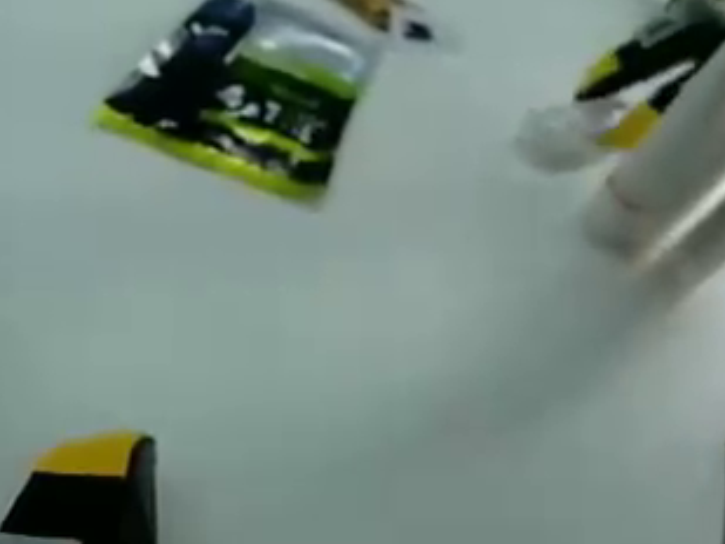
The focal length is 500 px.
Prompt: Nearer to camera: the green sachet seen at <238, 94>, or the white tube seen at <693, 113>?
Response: The white tube.

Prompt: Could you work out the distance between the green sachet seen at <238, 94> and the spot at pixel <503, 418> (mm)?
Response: Approximately 194 mm.

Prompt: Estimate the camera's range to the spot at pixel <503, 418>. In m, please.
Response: Approximately 0.187 m.

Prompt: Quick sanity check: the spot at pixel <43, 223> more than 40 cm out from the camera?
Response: No.

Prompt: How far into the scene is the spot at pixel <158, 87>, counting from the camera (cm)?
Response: Approximately 22.2 cm.

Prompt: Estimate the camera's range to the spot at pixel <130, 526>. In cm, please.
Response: Approximately 7.6 cm.

